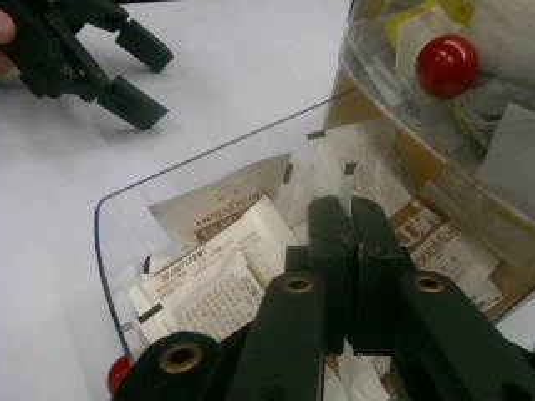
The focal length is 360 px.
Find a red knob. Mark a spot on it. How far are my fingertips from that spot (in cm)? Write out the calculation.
Where the fingertips would meet: at (335, 221), depth ≈ 11.2 cm
Red knob: at (445, 65), depth ≈ 9.8 cm
Ahead = object depth - fingertip depth = 9.8 - 11.2 = -1.4 cm
Right of the fingertips ≈ 2.9 cm
Down from the fingertips ≈ -4.3 cm
Straight-line distance = sqrt(ahead^2 + right^2 + down^2) = sqrt((-1.4)^2 + 2.9^2 + (-4.3)^2) = 5.4 cm
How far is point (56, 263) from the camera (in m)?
0.19
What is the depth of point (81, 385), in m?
0.15
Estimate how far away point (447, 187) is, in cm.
17.7
